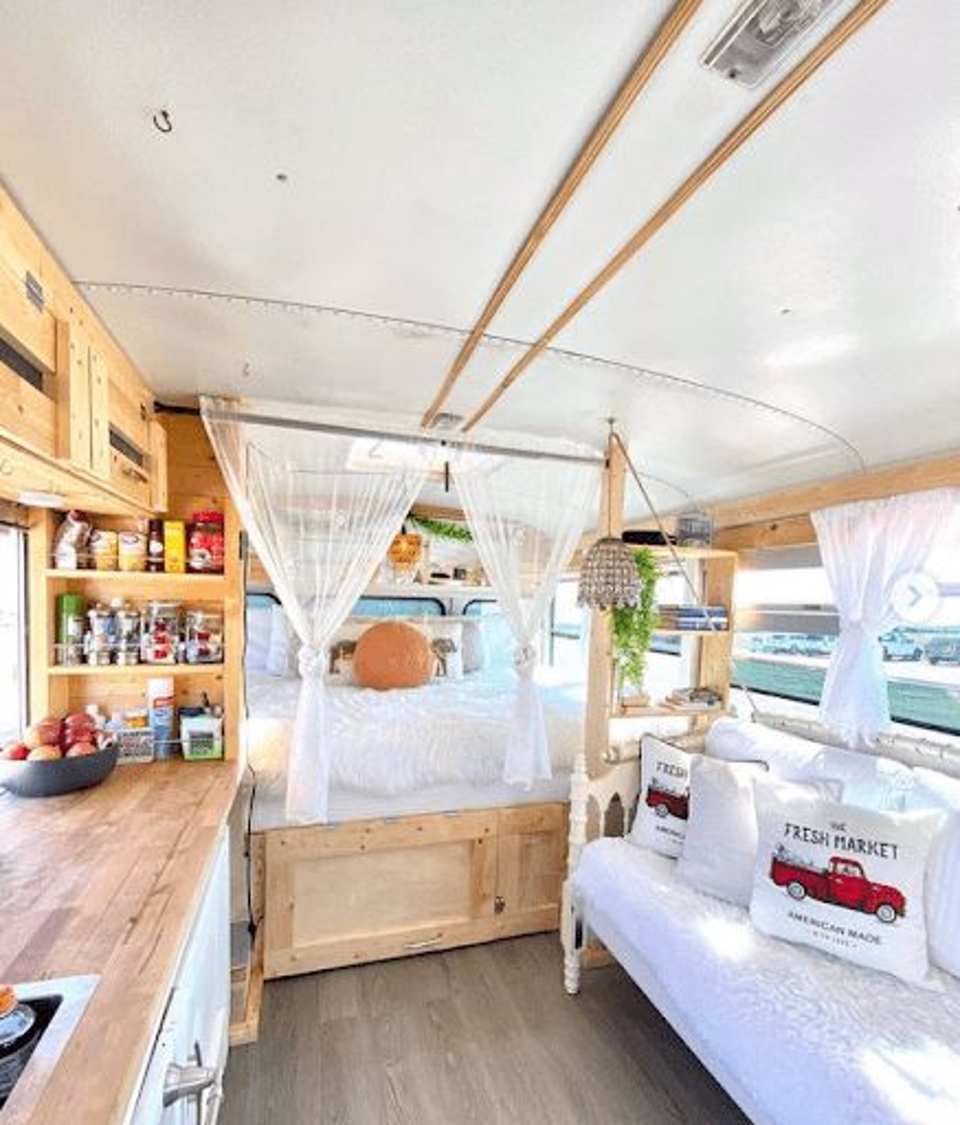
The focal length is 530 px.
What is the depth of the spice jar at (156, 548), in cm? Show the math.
Endpoints: (155, 518), (155, 572)
Actual size ≈ 19.9 cm
Apparent size = 572 - 518 = 54 px
Depth = focal length · actual size / apparent size = 530 · 19.9 / 54 = 195.3 cm
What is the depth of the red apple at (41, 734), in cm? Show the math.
Endpoints: (24, 736), (62, 736)
Actual size ≈ 11.7 cm
Apparent size = 62 - 24 = 38 px
Depth = focal length · actual size / apparent size = 530 · 11.7 / 38 = 163.2 cm
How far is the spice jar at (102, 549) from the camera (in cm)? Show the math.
Endpoints: (103, 529), (103, 571)
Actual size ≈ 15.0 cm
Apparent size = 571 - 529 = 42 px
Depth = focal length · actual size / apparent size = 530 · 15.0 / 42 = 189.3 cm
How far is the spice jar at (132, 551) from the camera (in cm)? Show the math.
Endpoints: (132, 530), (132, 572)
Actual size ≈ 14.7 cm
Apparent size = 572 - 530 = 42 px
Depth = focal length · actual size / apparent size = 530 · 14.7 / 42 = 185.5 cm
